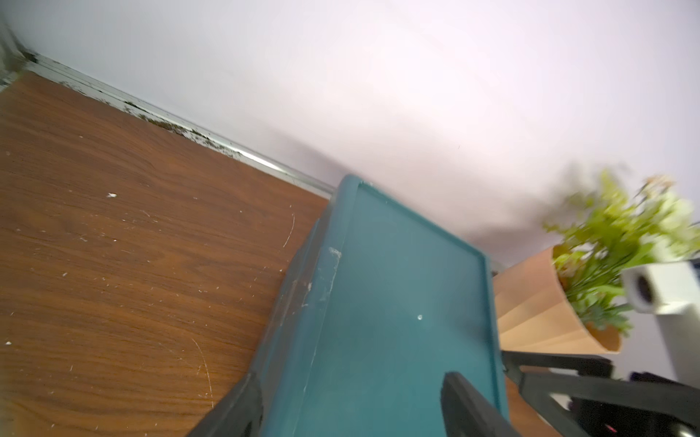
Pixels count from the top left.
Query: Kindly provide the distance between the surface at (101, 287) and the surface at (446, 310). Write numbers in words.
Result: thirty-eight centimetres
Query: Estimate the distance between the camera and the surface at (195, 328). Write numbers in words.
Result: thirty-one centimetres
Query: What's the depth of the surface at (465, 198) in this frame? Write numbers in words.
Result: forty-nine centimetres
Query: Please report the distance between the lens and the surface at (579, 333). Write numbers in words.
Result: forty centimetres
